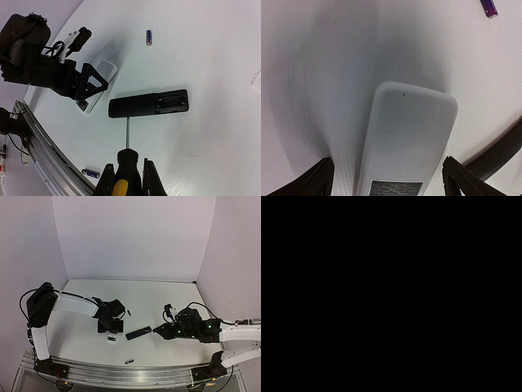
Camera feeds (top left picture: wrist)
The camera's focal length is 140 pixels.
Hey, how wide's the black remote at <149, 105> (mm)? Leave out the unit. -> 38
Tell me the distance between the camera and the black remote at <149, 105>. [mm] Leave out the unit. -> 237
